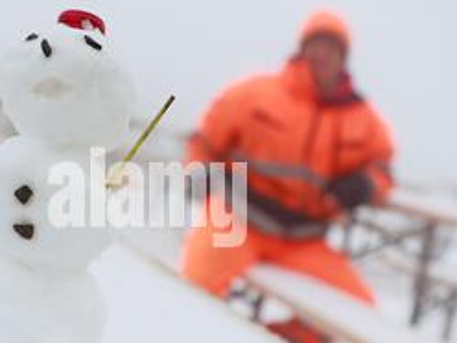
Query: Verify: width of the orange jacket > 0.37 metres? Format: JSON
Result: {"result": true}
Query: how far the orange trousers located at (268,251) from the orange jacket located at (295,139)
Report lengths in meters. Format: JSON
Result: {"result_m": 0.41}
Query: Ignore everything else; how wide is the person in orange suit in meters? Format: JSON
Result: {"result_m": 0.70}
